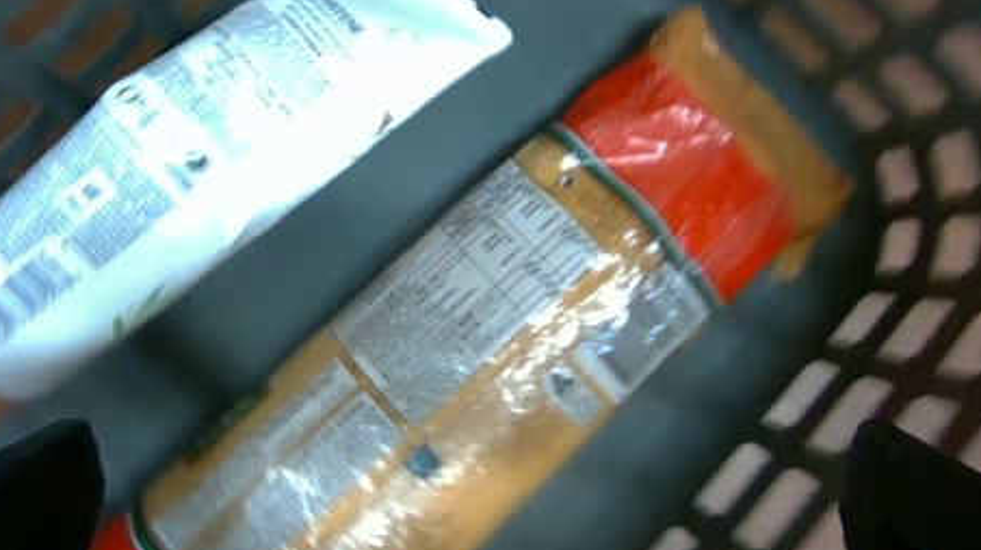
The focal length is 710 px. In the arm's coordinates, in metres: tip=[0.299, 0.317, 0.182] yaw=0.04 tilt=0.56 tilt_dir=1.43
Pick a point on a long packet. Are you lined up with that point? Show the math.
Long packet: at (438, 401)
Going straight down, the gripper lands at: (411, 358)
Offset right in the picture ≈ 0.009 m
Offset up in the picture ≈ -0.012 m
Picture right, in the arm's axes = (cos(yaw), sin(yaw)) = (cos(0.04), sin(0.04)) = (0.999, 0.040)
Picture up, in the arm's axes = (-sin(yaw), cos(yaw)) = (-0.040, 0.999)
Move = offset right × picture right + offset up × picture up = 0.009 × (0.999, 0.040) + (-0.012) × (-0.040, 0.999) = (0.009, -0.012) m
New position = tip + move = (0.299, 0.317) + (0.009, -0.012) = (0.308, 0.305) m
Length of the move = √(0.009² + (-0.012)²) = 0.015 m
Lined up (within 0.02 m)? 0.015 < 0.02, so yes
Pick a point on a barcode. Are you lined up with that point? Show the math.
Barcode: at (42, 278)
Going straight down, the gripper lands at: (411, 358)
Offset right in the picture ≈ -0.102 m
Offset up in the picture ≈ 0.024 m
Picture right, in the arm's axes = (cos(yaw), sin(yaw)) = (cos(0.04), sin(0.04)) = (0.999, 0.040)
Picture up, in the arm's axes = (-sin(yaw), cos(yaw)) = (-0.040, 0.999)
Move = offset right × picture right + offset up × picture up = -0.102 × (0.999, 0.040) + 0.024 × (-0.040, 0.999) = (-0.103, 0.020) m
New position = tip + move = (0.299, 0.317) + (-0.103, 0.020) = (0.196, 0.337) m
Length of the move = √((-0.103)² + 0.020²) = 0.105 m
Lined up (within 0.02 m)? 0.105 ≥ 0.02, so no
